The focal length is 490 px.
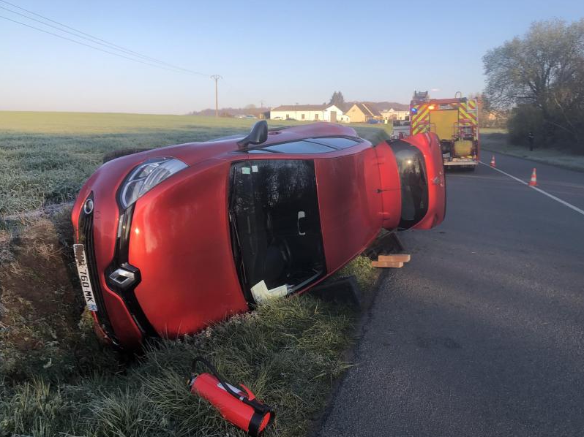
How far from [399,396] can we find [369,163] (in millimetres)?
3224

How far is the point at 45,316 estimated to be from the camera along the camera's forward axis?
3317 millimetres

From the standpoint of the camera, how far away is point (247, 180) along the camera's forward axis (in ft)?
11.9

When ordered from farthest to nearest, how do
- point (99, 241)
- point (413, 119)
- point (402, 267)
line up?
point (413, 119)
point (402, 267)
point (99, 241)

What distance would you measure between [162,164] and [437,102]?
17894 mm

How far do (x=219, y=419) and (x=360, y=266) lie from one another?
3.52 m

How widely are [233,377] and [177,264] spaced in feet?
2.61

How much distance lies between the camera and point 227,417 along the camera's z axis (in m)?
2.54

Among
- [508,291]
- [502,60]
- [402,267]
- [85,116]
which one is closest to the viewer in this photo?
[508,291]

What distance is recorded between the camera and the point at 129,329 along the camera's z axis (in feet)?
10.2

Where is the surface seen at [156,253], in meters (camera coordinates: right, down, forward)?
(-0.83, 0.21, 3.00)

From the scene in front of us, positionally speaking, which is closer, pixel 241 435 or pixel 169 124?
pixel 241 435

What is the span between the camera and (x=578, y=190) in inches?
510

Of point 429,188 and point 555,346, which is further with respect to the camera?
point 429,188

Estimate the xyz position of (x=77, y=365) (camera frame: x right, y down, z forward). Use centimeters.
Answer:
(-145, 100, 332)

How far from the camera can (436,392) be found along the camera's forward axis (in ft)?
10.4

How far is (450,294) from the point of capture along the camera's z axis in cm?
508

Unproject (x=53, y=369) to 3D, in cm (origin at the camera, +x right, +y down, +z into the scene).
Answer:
(-156, 98, 319)

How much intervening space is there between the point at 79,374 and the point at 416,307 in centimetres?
302

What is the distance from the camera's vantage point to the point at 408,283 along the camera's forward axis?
549 cm

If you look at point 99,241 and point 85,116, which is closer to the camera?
point 99,241

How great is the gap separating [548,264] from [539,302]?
1498 millimetres

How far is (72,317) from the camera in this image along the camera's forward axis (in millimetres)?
3439
